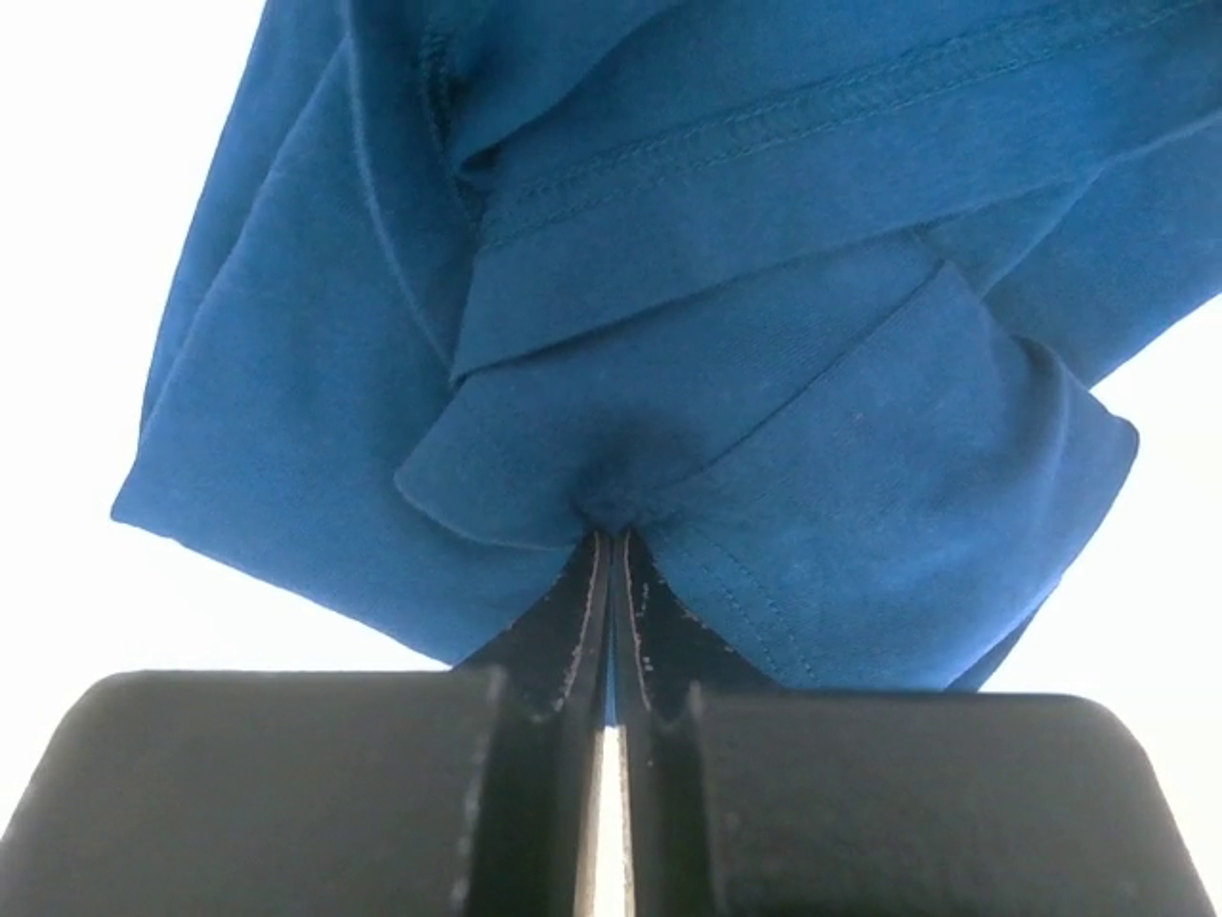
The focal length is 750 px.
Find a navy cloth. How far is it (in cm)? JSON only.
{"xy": [770, 285], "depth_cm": 13.0}
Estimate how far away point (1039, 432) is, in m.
0.14
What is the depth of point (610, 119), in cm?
12.7
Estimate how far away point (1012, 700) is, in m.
0.03
